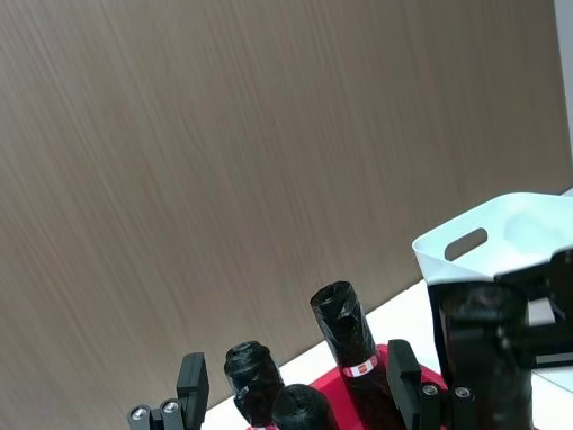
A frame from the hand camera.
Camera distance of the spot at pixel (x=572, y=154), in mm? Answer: Estimated at 847 millimeters.
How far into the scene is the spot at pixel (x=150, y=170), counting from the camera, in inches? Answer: Looks like 19.8 inches.
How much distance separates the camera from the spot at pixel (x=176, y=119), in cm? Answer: Looks like 50.9 centimeters.
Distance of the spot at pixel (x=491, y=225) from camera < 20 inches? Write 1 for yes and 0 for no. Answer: 0
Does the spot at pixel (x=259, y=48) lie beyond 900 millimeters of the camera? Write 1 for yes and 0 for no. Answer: 0
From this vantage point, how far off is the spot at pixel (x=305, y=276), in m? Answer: It's about 0.614 meters away.
